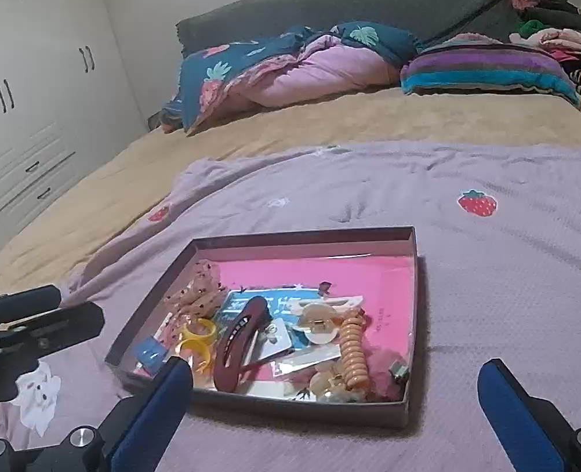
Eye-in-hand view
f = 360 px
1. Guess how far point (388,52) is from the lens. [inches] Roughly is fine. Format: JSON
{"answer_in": 47}
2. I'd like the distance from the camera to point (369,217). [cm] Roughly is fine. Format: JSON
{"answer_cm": 49}
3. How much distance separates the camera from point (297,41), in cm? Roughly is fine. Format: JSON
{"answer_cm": 133}
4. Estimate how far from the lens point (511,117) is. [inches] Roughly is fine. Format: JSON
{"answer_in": 30}
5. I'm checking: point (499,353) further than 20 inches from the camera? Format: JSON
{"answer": false}
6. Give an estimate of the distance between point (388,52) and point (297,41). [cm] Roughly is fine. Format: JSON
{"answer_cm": 38}
